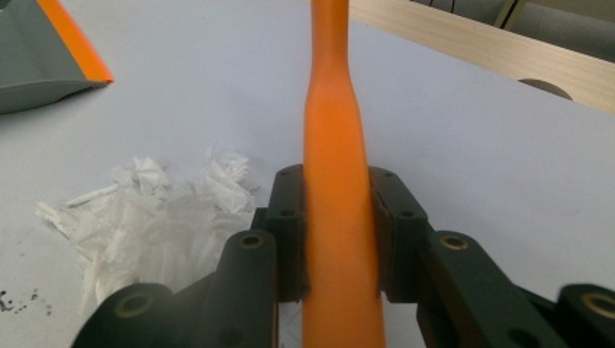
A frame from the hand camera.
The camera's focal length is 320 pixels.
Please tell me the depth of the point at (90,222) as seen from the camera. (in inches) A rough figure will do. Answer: 7 inches.
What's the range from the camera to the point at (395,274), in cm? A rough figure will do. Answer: 8 centimeters.
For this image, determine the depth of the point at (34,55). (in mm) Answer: 252 millimeters.
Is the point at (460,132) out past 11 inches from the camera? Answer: No.
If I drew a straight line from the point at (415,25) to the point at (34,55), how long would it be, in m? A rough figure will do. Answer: 0.34 meters.
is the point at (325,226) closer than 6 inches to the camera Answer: Yes.
